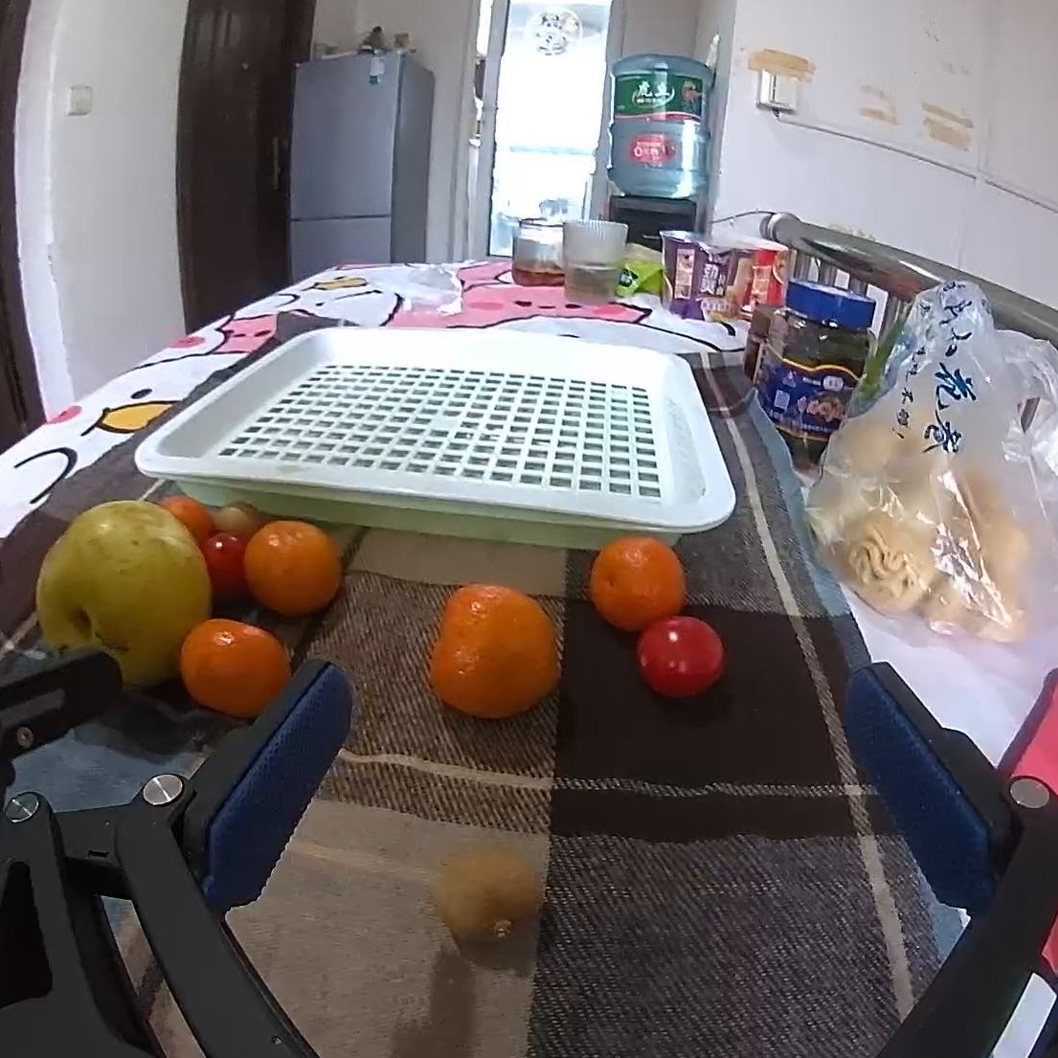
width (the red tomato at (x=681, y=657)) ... 3.0 centimetres
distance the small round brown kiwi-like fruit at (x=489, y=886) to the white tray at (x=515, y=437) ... 27.2 centimetres
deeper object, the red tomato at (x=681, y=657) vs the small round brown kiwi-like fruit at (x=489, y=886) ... The red tomato
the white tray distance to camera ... 35.6 centimetres
